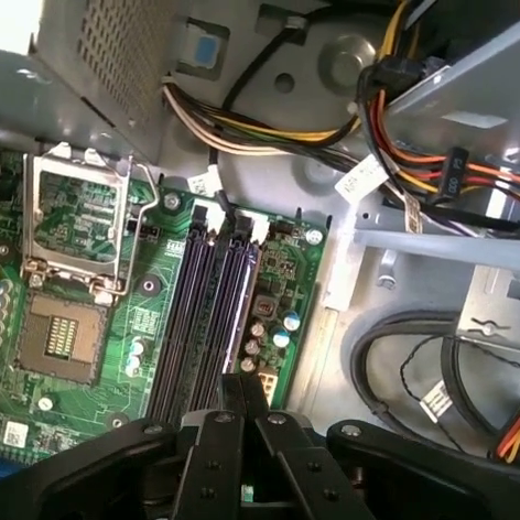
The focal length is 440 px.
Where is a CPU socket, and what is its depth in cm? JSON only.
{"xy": [72, 332], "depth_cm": 22.2}
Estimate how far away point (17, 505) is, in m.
0.078
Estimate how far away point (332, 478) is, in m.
0.084
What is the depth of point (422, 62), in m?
0.148
